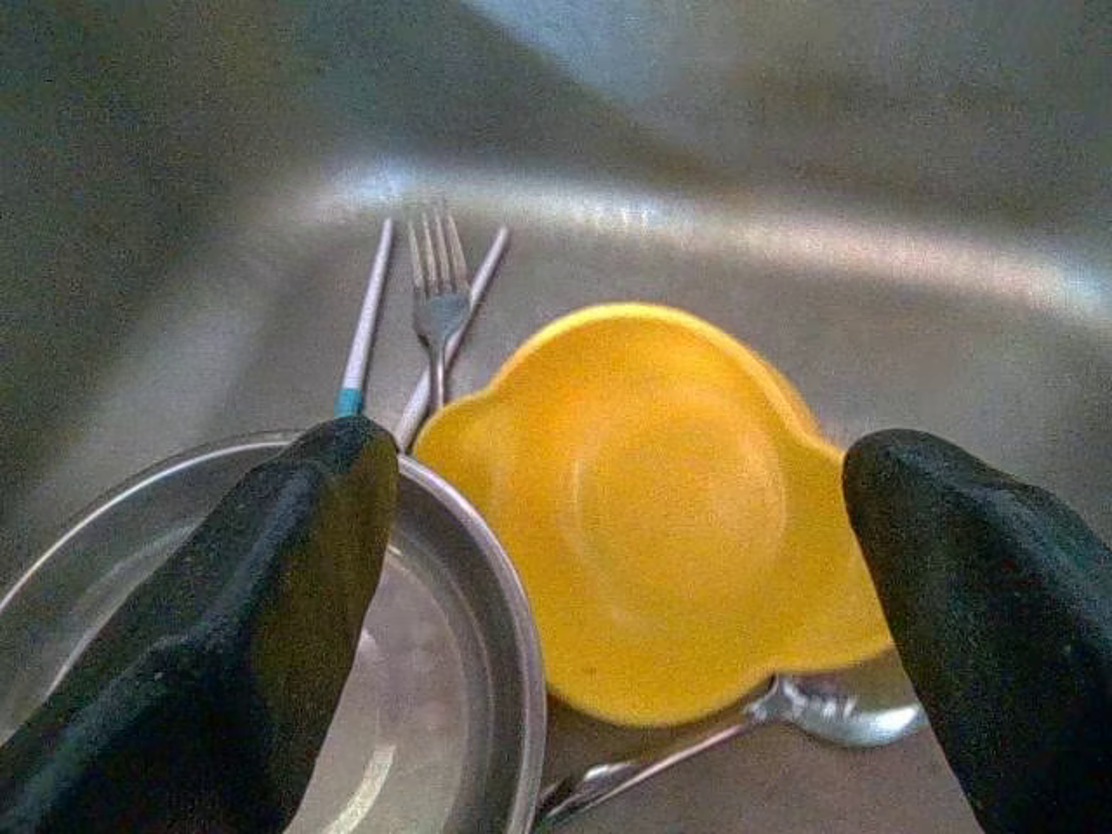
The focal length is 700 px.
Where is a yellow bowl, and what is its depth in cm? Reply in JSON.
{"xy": [652, 504], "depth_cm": 20.2}
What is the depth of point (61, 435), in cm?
22.0
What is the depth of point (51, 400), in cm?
21.7
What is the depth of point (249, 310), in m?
0.263
